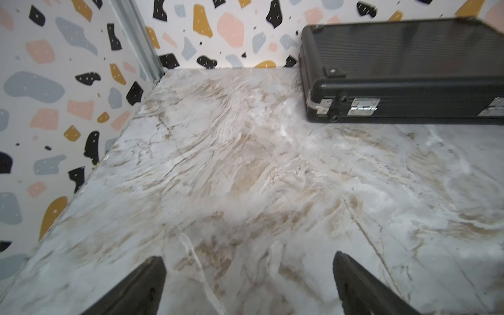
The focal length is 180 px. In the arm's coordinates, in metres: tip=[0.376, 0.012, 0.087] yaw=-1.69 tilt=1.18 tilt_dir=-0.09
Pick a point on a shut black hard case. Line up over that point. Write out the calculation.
Shut black hard case: at (403, 71)
Where the gripper would land: (255, 287)
Gap right in the image ≈ 0.198 m
Gap up in the image ≈ 0.208 m
Image right, in the arm's axes = (cos(yaw), sin(yaw)) = (cos(-1.69), sin(-1.69)) = (-0.119, -0.993)
Image up, in the arm's axes = (-sin(yaw), cos(yaw)) = (0.993, -0.119)
Move = gap right × image right + gap up × image up = 0.198 × (-0.119, -0.993) + 0.208 × (0.993, -0.119) = (0.183, -0.221) m
Goal = tip + move = (0.376, 0.012) + (0.183, -0.221) = (0.559, -0.209) m
Distance to move = √(0.183² + (-0.221)²) = 0.287 m
Lined up before the move (within 0.02 m)? 0.287 ≥ 0.02, so no
